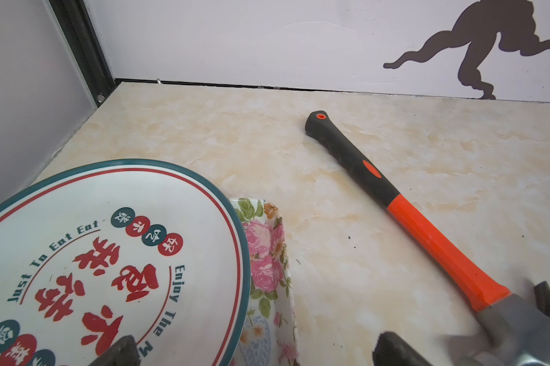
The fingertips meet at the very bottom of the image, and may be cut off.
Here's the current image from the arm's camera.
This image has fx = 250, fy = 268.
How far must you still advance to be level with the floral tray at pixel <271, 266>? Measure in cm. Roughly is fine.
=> 8 cm
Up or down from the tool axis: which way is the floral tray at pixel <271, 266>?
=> Down
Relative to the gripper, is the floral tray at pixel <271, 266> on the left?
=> No
